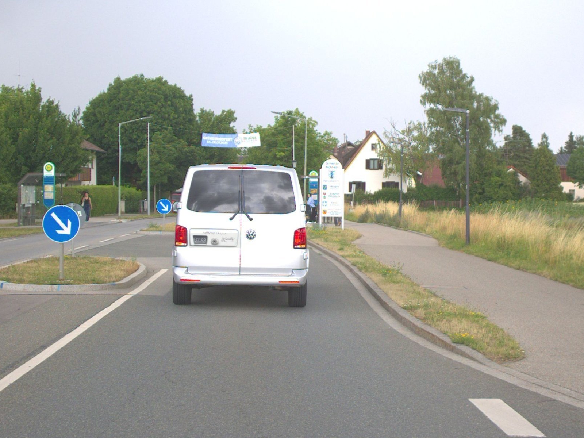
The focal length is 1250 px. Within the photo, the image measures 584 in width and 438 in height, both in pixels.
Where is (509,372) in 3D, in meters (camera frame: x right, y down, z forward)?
(1.97, 1.38, 11.32)

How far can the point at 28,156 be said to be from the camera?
63746 millimetres

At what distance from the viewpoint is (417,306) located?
16.4 meters

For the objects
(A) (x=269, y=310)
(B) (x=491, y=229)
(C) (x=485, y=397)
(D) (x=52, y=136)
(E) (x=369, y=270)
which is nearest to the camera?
(C) (x=485, y=397)

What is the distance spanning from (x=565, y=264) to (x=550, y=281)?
10.2ft

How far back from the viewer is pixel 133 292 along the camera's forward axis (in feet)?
64.2

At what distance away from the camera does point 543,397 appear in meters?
9.83

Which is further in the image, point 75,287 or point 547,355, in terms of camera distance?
point 75,287

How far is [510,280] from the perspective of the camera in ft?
77.0

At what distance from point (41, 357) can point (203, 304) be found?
19.4ft

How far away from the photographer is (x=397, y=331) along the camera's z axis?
579 inches

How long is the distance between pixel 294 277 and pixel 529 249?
16.2m

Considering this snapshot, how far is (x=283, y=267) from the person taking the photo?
1634 cm

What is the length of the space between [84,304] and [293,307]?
288 cm

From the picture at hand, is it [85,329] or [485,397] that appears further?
[85,329]

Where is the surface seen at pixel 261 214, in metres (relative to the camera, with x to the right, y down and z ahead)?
(-0.40, -0.05, 16.32)

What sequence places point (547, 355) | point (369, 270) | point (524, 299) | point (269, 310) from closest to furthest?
point (547, 355), point (269, 310), point (524, 299), point (369, 270)

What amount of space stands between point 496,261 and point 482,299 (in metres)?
12.1

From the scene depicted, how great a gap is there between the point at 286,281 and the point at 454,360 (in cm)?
458

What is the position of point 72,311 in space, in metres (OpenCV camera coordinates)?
(-2.77, 1.17, 15.81)

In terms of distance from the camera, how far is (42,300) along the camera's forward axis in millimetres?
17432

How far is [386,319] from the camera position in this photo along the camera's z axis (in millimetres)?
16042

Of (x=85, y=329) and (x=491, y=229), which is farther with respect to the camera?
(x=491, y=229)
